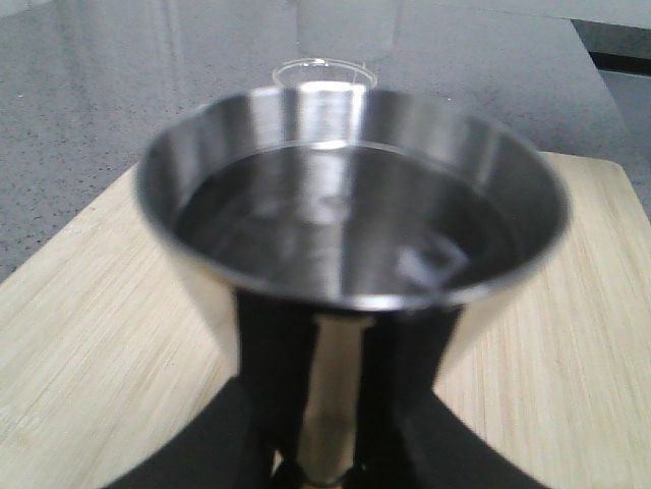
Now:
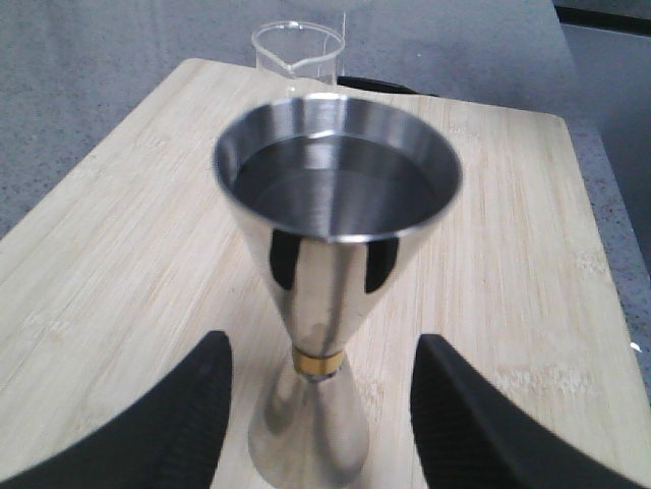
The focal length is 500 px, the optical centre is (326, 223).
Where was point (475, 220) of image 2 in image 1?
[536, 284]
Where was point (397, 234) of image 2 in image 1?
moved
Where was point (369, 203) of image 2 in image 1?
moved
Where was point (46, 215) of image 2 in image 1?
[30, 278]
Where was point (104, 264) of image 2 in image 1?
[91, 339]
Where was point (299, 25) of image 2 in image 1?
[325, 63]
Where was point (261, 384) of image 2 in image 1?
out of view
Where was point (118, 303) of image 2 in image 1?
[104, 391]
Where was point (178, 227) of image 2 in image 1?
[183, 292]
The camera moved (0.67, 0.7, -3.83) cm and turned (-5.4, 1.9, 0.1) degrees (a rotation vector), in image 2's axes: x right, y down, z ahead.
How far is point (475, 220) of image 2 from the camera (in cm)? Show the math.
Same point in image 1: (536, 284)
Lens distortion: small
Corrected for the turn = (536, 284) rotated by (5.4, -1.9, -0.1) degrees = (515, 236)
Disparity in x = 515 - 475 = 40 px
Pixels from centre = 515 - 326 = 189 px
Depth = (focal length * move right - pixels from centre * move ahead) / disparity = (500 * 0.67 - 189 * (-3.83)) / 40 = (335 - (-723.87)) / 40 = 1058.87 / 40 = 26.5 cm
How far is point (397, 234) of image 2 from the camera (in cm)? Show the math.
Same point in image 1: it moved, so can't triangulate
Depth by eye: about 8.1 cm
